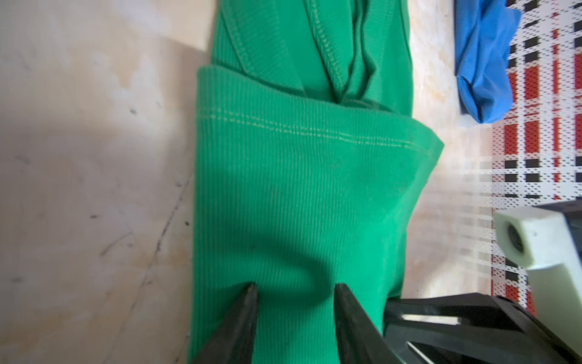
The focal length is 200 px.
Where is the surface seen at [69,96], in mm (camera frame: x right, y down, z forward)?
(-71, -25, 64)

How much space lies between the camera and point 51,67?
2.44 inches

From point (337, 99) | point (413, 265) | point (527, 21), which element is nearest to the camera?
point (337, 99)

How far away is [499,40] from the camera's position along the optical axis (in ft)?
1.057

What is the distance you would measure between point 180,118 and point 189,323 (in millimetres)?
79

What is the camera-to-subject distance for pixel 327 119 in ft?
0.312

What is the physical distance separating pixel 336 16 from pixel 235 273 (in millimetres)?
128

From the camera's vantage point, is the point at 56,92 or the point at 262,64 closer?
the point at 56,92

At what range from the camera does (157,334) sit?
7.9 centimetres

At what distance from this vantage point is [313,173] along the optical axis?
0.316 ft

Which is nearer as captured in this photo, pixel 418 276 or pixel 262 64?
pixel 262 64

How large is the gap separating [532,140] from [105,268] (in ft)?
2.425

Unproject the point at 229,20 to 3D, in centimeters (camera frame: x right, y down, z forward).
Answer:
(-2.7, -6.3, 8.6)

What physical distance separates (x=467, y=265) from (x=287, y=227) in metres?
0.404

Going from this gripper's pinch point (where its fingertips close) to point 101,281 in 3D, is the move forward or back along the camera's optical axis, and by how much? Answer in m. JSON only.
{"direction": "back", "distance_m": 0.025}

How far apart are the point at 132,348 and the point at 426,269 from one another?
0.269 m

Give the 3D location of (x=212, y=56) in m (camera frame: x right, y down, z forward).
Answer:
(-0.034, -0.049, 0.086)

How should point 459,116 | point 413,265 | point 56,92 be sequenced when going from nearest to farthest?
point 56,92 < point 413,265 < point 459,116

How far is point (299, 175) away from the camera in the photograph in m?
0.093

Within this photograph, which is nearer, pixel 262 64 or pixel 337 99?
pixel 262 64

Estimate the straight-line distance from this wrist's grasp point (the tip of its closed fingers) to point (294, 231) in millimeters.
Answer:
28

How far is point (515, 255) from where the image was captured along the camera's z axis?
0.463ft

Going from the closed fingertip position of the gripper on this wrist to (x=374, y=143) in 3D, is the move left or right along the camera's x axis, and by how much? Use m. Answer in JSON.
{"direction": "right", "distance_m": 0.043}

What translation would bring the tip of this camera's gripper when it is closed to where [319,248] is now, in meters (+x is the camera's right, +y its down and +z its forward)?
(0.014, -0.019, 0.009)

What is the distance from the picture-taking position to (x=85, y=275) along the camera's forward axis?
0.219 ft

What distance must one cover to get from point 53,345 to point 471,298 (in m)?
0.241

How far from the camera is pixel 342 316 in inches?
3.16
